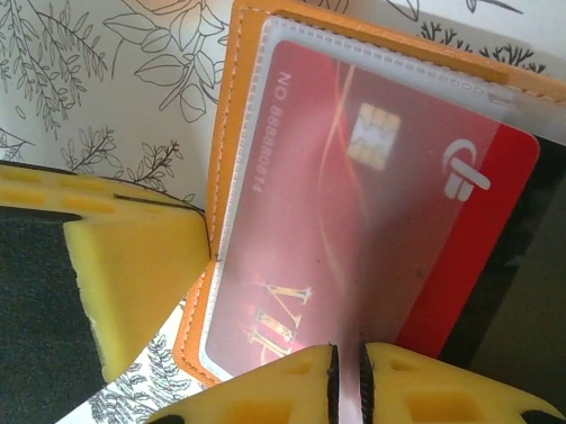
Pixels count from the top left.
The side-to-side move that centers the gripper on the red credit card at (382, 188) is 0.006 meters right.
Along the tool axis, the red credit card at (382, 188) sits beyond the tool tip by 0.005 meters.
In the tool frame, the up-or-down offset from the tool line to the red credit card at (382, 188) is 0.038 meters up.
